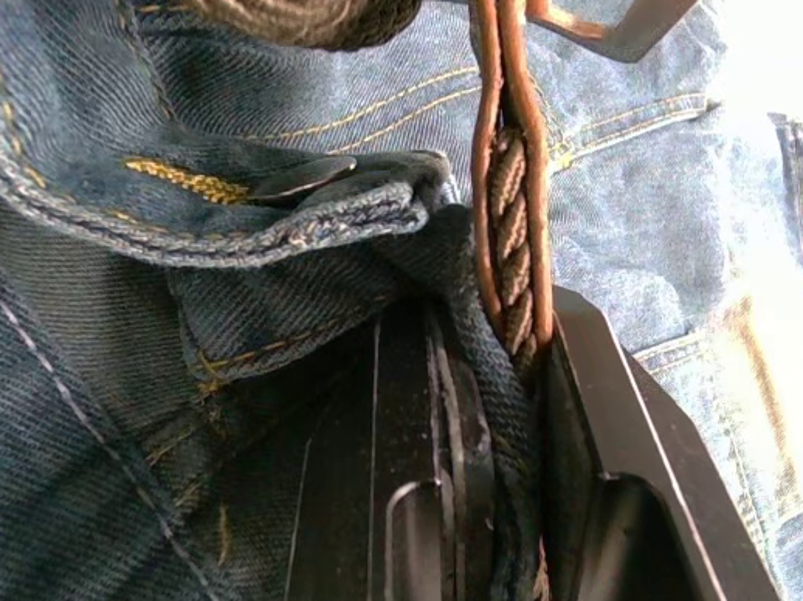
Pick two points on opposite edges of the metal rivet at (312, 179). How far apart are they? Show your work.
Physical span ≈ 1.5 cm
Opposite edges: (249, 200), (355, 165)
Span in pixels = √((355 − 249)² + (200 − 165)²) = 112 px
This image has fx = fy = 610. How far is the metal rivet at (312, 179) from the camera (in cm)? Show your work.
Depth = focal length × physical span / span in pixels = 610 × 1.5 / 112 = 8.2 cm
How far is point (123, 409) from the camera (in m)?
0.09
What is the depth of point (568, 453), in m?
0.06
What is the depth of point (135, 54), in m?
0.09
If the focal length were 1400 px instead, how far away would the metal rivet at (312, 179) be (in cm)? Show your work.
Depth = focal length × physical span / span in pixels = 1400 × 1.5 / 112 = 18.8 cm
